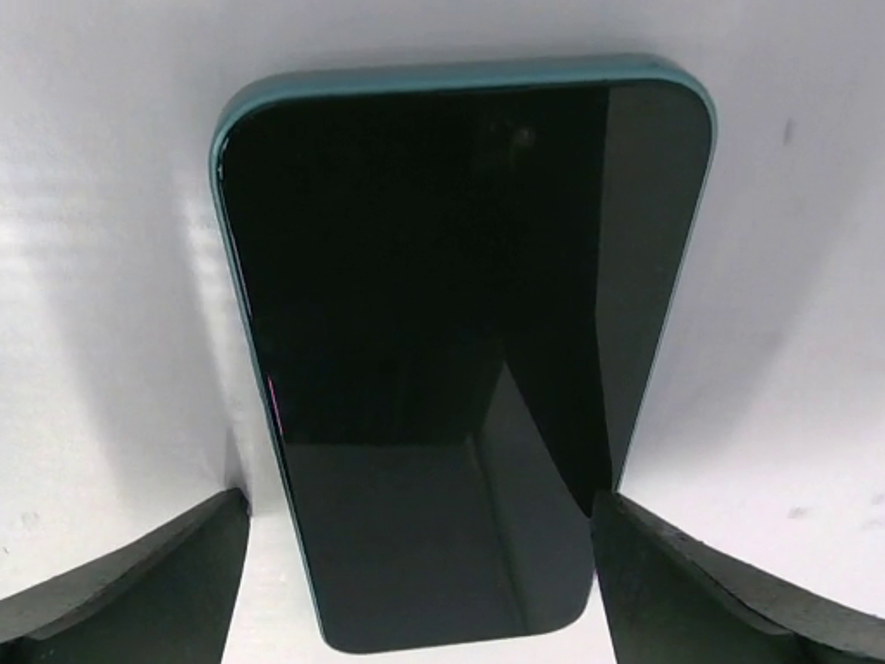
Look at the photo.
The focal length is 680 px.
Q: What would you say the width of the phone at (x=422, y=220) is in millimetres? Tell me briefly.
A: Maybe 69 mm.
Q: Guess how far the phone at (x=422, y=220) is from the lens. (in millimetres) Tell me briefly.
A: 100 mm, roughly.
